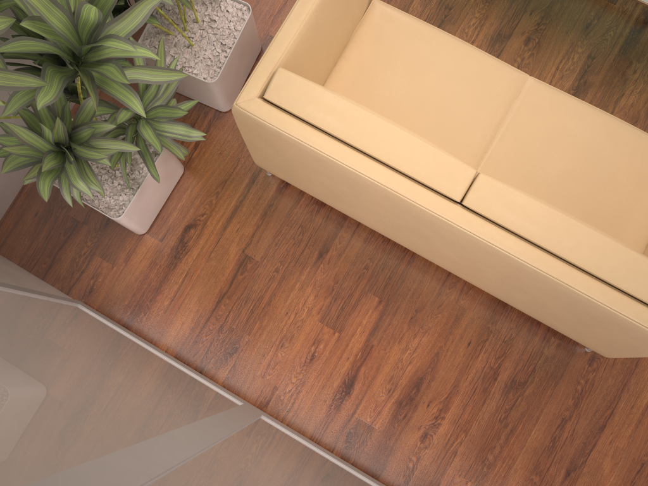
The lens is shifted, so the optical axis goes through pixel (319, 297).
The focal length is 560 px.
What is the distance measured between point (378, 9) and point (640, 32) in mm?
1394

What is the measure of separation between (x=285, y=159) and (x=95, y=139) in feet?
2.34

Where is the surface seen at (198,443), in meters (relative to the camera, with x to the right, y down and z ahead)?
(-0.34, 0.40, 1.55)

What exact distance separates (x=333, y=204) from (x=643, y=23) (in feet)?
6.07

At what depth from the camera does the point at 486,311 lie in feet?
8.75

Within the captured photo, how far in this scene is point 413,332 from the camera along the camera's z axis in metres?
2.67

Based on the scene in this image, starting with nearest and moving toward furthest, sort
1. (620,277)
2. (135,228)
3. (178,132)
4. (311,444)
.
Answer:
(620,277), (178,132), (311,444), (135,228)

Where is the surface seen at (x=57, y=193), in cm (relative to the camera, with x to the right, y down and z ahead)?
(-134, -53, 285)

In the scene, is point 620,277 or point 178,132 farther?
point 178,132

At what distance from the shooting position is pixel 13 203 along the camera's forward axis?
9.39 ft

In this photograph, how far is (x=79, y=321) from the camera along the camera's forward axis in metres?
2.29

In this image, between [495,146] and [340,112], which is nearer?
[340,112]

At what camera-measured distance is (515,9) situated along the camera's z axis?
284 cm

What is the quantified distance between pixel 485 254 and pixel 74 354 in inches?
56.2

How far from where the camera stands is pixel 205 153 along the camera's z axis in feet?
9.31

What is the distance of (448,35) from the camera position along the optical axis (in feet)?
7.90

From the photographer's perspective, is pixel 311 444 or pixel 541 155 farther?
pixel 311 444

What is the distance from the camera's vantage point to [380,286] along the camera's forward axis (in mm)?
2711

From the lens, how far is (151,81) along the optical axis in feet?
5.73

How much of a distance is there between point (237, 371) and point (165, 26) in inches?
65.4

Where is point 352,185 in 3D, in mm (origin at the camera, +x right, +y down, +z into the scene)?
(124, -419, 2101)

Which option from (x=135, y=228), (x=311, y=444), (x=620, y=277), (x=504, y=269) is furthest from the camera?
(x=135, y=228)

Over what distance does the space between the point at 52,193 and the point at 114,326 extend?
0.81m
